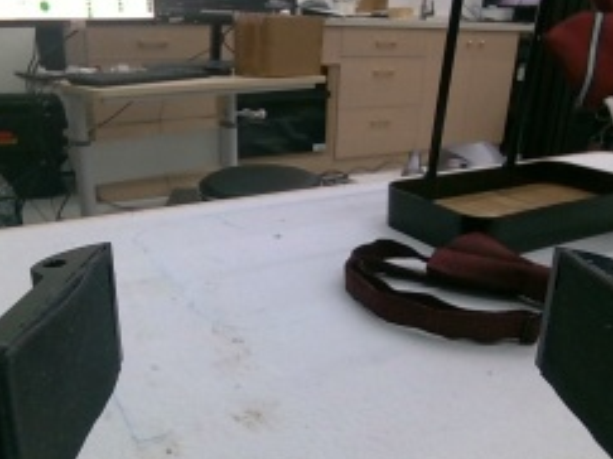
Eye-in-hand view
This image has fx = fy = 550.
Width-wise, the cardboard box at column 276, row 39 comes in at 6.7 inches.
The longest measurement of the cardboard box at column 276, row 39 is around 10.0 inches.
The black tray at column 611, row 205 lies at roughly 15.4 inches from the camera.
